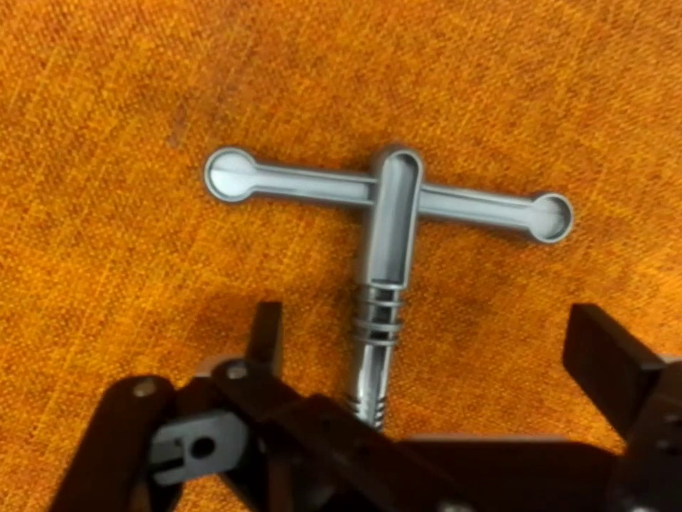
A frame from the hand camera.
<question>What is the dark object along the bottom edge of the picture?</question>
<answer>The gripper</answer>
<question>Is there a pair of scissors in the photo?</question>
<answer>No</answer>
<question>The surface at (612, 448) nearer to the lens than the surface at (23, 436)? (Y/N)</question>
<answer>N</answer>
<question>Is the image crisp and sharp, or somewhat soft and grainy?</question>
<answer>Somewhat soft and grainy</answer>
